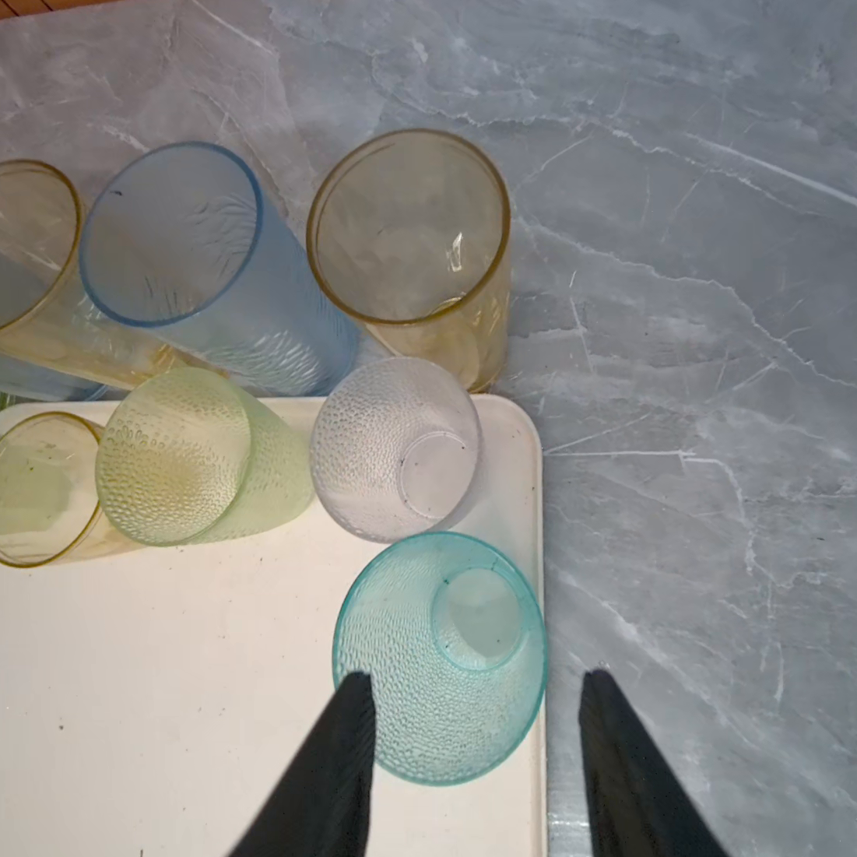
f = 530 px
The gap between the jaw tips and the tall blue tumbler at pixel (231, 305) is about 18 centimetres.
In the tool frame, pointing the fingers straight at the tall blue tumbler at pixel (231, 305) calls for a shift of 10 centimetres left and 2 centimetres up.
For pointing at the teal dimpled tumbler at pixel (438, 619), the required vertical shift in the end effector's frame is down.
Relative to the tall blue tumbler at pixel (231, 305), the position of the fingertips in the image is lower.
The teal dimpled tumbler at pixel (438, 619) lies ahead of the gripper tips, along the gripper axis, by 8 centimetres.
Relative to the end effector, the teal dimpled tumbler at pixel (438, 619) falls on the left.
